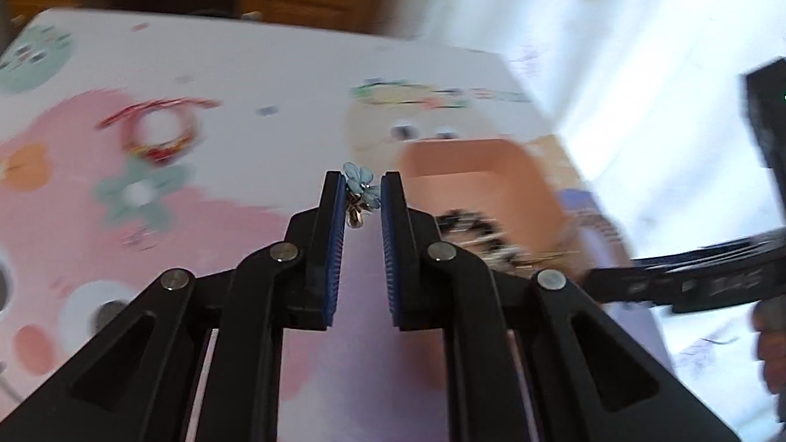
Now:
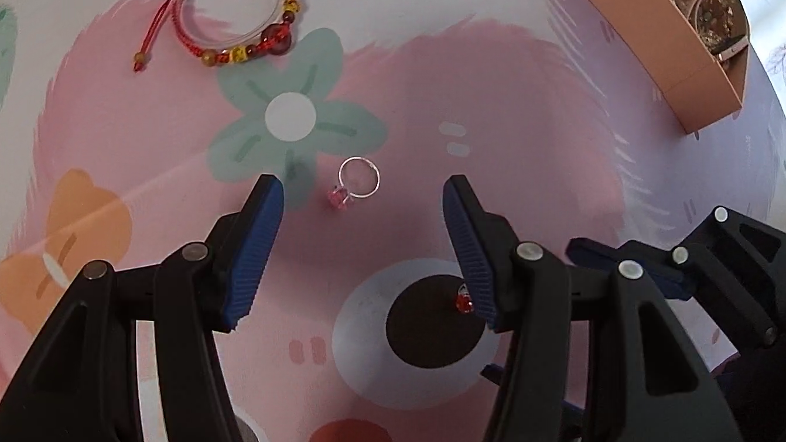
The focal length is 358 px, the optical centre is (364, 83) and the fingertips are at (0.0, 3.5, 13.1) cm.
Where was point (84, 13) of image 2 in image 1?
[98, 81]
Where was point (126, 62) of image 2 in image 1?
[97, 120]
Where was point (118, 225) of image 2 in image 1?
[39, 180]
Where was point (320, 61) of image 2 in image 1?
[172, 180]
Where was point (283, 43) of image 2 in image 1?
[160, 161]
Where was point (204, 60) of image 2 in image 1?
[124, 143]
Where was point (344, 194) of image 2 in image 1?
[132, 241]
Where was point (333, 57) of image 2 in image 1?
[179, 182]
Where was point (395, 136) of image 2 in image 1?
[175, 235]
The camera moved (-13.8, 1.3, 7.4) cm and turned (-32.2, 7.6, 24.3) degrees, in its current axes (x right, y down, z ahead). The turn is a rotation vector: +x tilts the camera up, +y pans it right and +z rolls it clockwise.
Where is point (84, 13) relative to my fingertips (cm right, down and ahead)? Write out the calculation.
Same point in image 1: (98, 81)
Lens distortion: too large to triangulate
Depth by eye ≈ 15.5 cm
Right of the camera ≈ -16.0 cm
Down from the camera ≈ -4.0 cm
Offset = (right, down, depth) - fingertips = (-16.0, -4.0, 15.5) - (0.0, 3.5, 13.1) = (-16.0, -7.5, 2.4) cm
Is that point where the fingertips would close? no
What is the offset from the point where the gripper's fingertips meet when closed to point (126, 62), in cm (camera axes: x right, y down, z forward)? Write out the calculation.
Same point in image 1: (97, 120)
Lens distortion: too large to triangulate
Depth by eye ≈ 14.7 cm
Right of the camera ≈ -11.6 cm
Down from the camera ≈ -1.0 cm
Offset = (right, down, depth) - fingertips = (-11.6, -1.0, 14.7) - (0.0, 3.5, 13.1) = (-11.6, -4.5, 1.6) cm
Is that point where the fingertips would close? no
